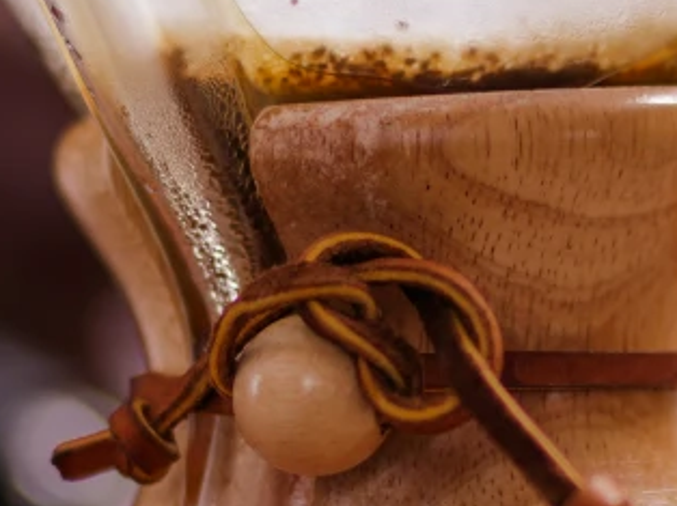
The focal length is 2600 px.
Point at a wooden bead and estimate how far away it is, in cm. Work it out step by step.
Position in the image: (302, 403)
Endpoints: (255, 339), (350, 468)
Size in the image = sqrt((350 - 255)^2 + (468 - 339)^2) = 160 px
True size: about 2.1 cm
Distance from the camera = focal length * true size / size in the image = 2600 * 2.1 / 160 = 34.1 cm
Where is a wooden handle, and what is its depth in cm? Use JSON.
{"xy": [550, 283], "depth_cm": 36.1}
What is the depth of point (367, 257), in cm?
35.4
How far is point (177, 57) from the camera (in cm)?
37.1
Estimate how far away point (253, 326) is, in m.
0.352
